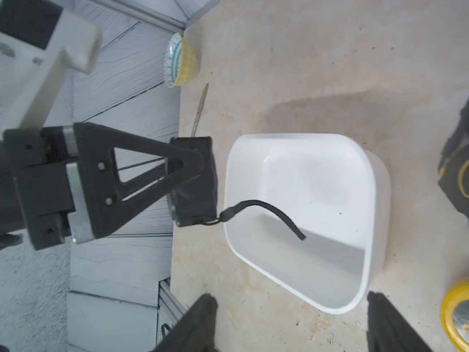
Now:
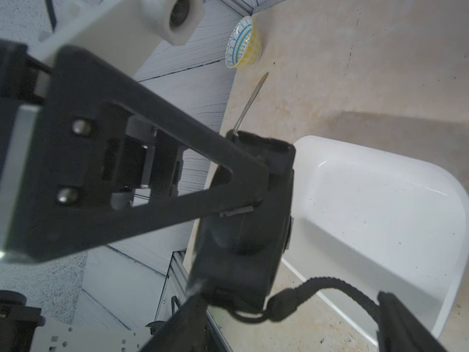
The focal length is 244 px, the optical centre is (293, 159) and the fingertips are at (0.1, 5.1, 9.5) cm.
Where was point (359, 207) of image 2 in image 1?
[303, 190]
